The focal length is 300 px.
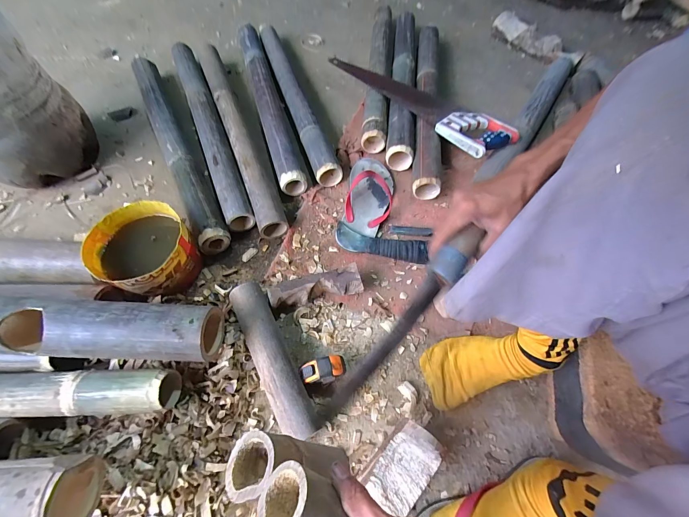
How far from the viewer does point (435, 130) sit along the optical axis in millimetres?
646

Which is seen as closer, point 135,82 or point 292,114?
point 292,114

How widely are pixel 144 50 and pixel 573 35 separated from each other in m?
1.295

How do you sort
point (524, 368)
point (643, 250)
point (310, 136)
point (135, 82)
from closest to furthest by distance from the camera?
point (643, 250), point (524, 368), point (310, 136), point (135, 82)

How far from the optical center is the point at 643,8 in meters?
0.897

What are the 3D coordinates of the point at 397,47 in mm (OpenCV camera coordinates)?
(134, -533, 760)

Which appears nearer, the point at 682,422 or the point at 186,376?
the point at 682,422

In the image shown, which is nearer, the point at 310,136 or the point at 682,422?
the point at 682,422

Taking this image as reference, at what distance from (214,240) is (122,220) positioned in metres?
0.157

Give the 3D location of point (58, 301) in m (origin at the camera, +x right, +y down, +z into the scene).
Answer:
(-0.392, 0.059, 0.411)

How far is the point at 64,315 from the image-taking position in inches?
15.21

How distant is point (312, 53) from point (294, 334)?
85.1 centimetres

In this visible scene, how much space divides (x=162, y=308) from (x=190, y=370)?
0.116m

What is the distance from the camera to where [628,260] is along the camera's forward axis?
19.4 cm

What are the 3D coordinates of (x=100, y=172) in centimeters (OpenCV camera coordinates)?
(-54.0, -19.1, 66.7)

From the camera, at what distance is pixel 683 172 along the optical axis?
0.146 metres

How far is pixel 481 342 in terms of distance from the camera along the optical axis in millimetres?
477

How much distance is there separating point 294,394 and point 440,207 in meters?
0.448

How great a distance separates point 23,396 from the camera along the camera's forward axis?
390mm

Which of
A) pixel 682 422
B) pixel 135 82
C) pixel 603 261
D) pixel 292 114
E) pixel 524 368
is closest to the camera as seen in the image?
pixel 603 261

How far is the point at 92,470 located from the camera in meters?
0.336

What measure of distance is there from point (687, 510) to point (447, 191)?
0.544m

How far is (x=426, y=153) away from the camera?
0.622 metres
